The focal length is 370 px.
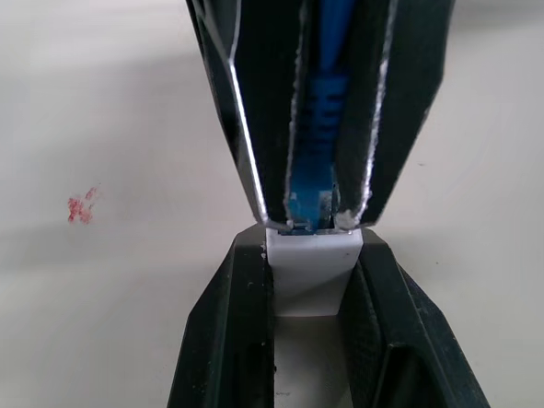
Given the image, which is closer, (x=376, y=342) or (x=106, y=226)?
(x=376, y=342)

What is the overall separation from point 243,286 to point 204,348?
1.2 centimetres

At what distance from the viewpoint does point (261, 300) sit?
0.207ft

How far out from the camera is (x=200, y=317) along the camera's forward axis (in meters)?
0.07

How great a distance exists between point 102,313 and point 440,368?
8.1 centimetres

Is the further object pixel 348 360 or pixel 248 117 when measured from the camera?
pixel 348 360

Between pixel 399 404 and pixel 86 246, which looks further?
pixel 86 246

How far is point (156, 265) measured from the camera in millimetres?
102

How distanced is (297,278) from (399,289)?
2.0 centimetres

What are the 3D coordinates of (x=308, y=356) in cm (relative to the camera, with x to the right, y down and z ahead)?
(0.9, 3.6, 8.5)

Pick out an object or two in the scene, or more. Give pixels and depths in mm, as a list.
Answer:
- white coupler (312, 271): 74 mm

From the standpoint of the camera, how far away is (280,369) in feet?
0.28

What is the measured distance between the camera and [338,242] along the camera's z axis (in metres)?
0.07

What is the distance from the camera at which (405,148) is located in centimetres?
5.4

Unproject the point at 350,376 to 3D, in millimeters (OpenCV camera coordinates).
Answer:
(16, 36, 75)

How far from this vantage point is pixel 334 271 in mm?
74

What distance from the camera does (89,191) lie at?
4.58 inches

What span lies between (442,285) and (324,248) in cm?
4.3
